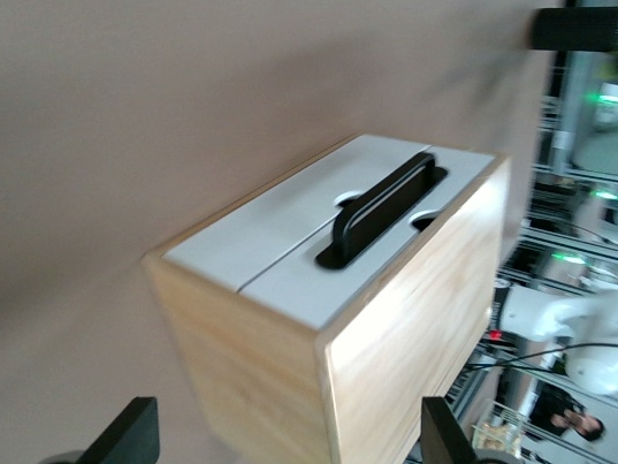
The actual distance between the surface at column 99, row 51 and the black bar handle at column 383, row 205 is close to 249 millimetres.
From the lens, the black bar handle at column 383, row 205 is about 386 millimetres away.
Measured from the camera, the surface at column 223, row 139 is 437 millimetres away.
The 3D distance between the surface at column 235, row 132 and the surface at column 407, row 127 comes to 367 millimetres.
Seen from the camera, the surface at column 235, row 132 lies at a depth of 447 millimetres.
